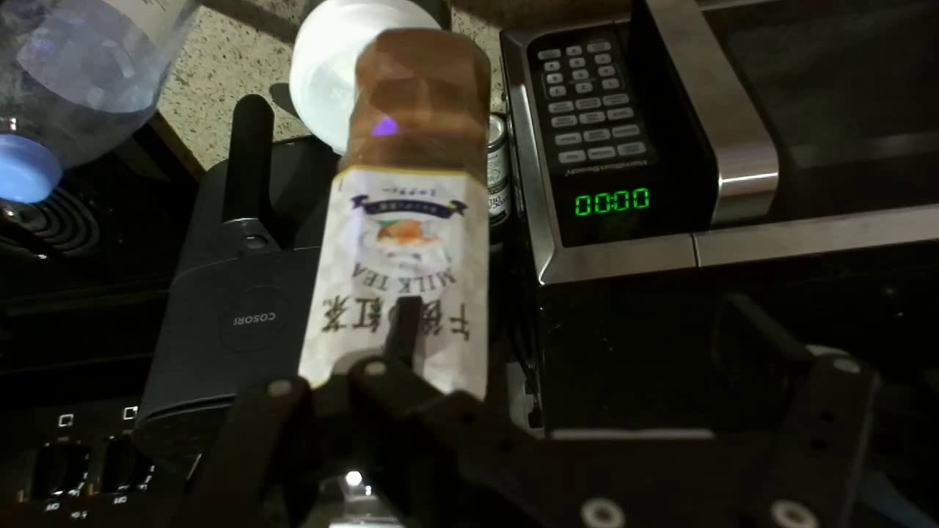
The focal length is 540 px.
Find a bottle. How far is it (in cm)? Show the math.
Pixel: (406, 235)
Endpoints: (329, 205), (488, 216)
Span in the image = √((488 − 329)² + (216 − 205)²) = 159 px
Actual span ≈ 5.4 cm
Depth = focal length × actual span / span in the image = 540 × 5.4 / 159 = 18.3 cm
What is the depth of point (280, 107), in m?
0.535
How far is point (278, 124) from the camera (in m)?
0.551
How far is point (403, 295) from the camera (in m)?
0.161
